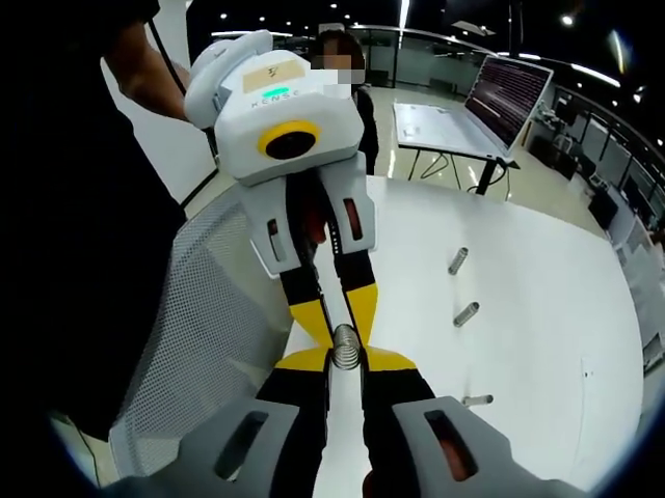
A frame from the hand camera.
Prompt: Estimate depth: the surface at <466, 139>.
(1) 75.4 centimetres (2) 38.2 centimetres
Response: 2

Prompt: what's the real distance the surface at <466, 139> to the surface at <238, 131>
(1) 49.1 centimetres (2) 93.3 centimetres
Response: 1

Prompt: Please report the distance between the lens and the surface at <421, 190>.
(1) 25.9 centimetres (2) 49.1 centimetres (3) 13.7 centimetres (4) 92.9 centimetres
Response: 2

Prompt: Say the depth of the surface at <358, 231>.
(1) 13.6 centimetres (2) 140.7 centimetres (3) 64.6 centimetres (4) 29.7 centimetres
Response: 1

Prompt: how far apart the surface at <440, 148> and the surface at <421, 190>
(1) 124.0 centimetres (2) 13.5 centimetres (3) 59.2 centimetres (4) 28.2 centimetres
Response: 2

